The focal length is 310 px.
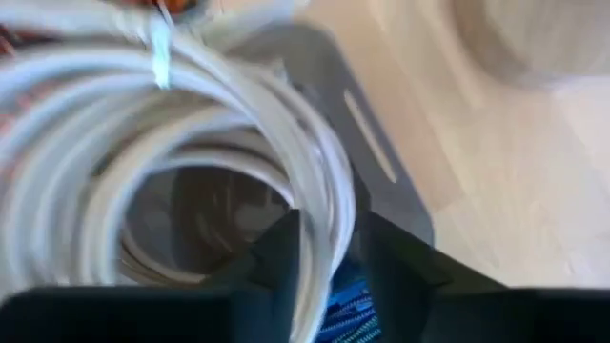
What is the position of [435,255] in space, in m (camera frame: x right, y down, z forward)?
(0.030, 0.020, 0.072)

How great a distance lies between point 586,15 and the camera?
18.6cm

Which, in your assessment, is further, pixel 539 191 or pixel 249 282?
pixel 539 191

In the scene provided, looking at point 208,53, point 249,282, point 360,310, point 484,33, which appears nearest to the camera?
point 249,282

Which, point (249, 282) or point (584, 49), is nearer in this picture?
point (249, 282)

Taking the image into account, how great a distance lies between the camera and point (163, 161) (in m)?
0.117

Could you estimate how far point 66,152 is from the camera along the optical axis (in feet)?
0.334

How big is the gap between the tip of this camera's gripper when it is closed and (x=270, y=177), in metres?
0.041

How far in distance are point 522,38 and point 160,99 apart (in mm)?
209

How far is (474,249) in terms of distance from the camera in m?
0.232

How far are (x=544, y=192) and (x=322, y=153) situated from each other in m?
0.203

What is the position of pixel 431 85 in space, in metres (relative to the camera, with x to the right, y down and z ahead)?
(0.091, -0.061, 0.221)

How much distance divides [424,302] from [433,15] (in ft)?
0.709

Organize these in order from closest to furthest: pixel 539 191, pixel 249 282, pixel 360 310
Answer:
pixel 249 282 < pixel 360 310 < pixel 539 191

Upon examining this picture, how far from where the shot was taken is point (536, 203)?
0.230m

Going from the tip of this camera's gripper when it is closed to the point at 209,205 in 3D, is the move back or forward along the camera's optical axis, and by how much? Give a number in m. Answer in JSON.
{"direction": "forward", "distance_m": 0.101}

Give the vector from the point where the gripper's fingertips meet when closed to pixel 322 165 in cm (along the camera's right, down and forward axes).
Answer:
(-0.3, -2.0, 1.6)

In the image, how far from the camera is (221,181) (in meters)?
0.211

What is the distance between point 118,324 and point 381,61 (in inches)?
8.68

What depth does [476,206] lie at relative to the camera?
0.752 feet

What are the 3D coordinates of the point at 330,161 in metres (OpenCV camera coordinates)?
(0.011, -0.004, 0.129)

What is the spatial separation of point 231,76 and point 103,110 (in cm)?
4.4

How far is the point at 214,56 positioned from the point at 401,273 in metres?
0.084

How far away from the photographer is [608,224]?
0.762 ft

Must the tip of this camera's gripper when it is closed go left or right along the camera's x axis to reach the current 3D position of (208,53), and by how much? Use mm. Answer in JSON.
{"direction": "left", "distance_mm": 41}

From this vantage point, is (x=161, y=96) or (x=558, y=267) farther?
(x=558, y=267)

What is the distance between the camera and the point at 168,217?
0.678 ft
